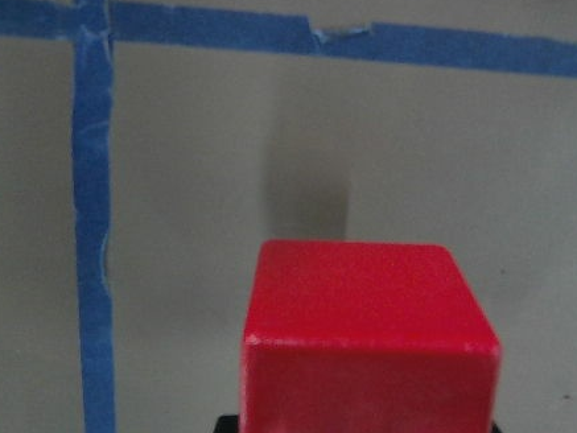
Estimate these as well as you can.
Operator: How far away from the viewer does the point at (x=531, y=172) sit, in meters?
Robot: 0.174 meters
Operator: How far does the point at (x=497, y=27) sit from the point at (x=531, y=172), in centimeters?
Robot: 4.2 centimeters
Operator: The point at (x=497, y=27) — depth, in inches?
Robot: 6.3 inches
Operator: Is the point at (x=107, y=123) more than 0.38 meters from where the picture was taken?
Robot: No
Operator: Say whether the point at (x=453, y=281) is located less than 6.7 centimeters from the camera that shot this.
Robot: No
